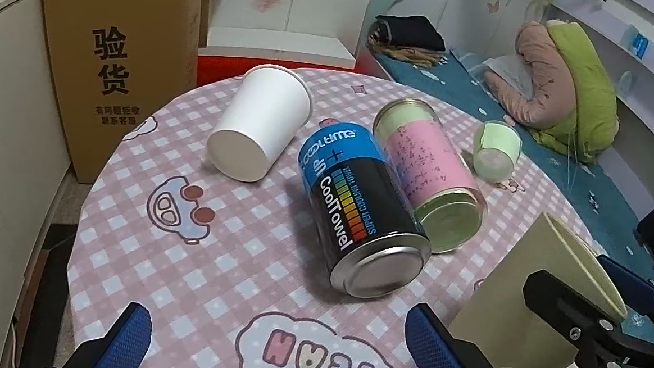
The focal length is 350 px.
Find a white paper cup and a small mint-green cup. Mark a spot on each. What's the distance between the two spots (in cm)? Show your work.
White paper cup: pixel (257, 122), depth ≈ 25.1 cm
Small mint-green cup: pixel (496, 146), depth ≈ 31.0 cm
Difference across the image ≈ 24.6 cm
Depth difference = 31.0 − 25.1 = 5.9 cm
Straight-line distance = √(difference across the image² + depth difference²) = √(24.6² + 5.9²) = 25.3 cm
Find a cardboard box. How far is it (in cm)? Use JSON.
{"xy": [121, 57], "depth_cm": 84.8}
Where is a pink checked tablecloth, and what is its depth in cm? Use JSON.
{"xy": [221, 276], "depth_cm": 21.6}
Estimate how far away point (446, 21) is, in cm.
148.7
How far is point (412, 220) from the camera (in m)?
0.19
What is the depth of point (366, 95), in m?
0.43
